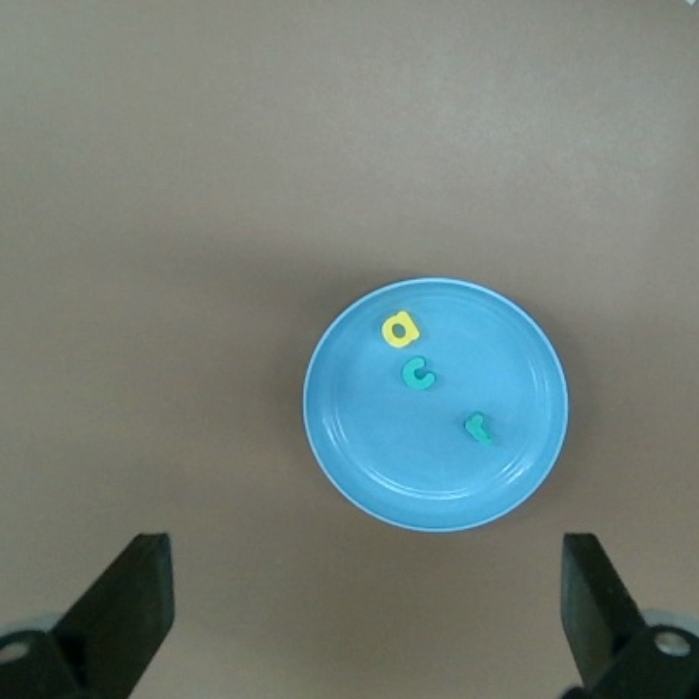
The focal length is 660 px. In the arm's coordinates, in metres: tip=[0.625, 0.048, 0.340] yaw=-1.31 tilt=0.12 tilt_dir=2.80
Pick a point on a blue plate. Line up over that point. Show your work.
Blue plate: pixel (406, 467)
Where the gripper would land: (428, 296)
Offset right in the picture: about -0.020 m
Offset up in the picture: about -0.138 m
Picture right, in the arm's axes = (cos(yaw), sin(yaw)) = (cos(-1.31), sin(-1.31)) = (0.258, -0.966)
Picture up, in the arm's axes = (-sin(yaw), cos(yaw)) = (0.966, 0.258)
Move = offset right * picture right + offset up * picture up = -0.020 * (0.258, -0.966) + (-0.138) * (0.966, 0.258) = (-0.138, -0.016) m
Target = tip + move = (0.625, 0.048) + (-0.138, -0.016) = (0.487, 0.032) m
Length of the move = sqrt((-0.138)^2 + (-0.016)^2) = 0.139 m
Lined up already (within 0.02 m)? 0.139 >= 0.02, so no
